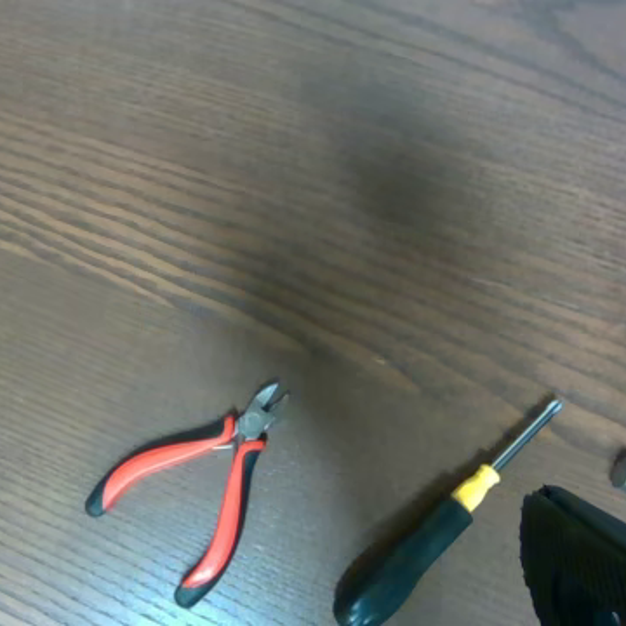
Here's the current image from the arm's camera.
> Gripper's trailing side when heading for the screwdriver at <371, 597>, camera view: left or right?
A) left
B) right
A
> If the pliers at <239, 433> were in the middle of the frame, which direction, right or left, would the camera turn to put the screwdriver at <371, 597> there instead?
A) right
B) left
A
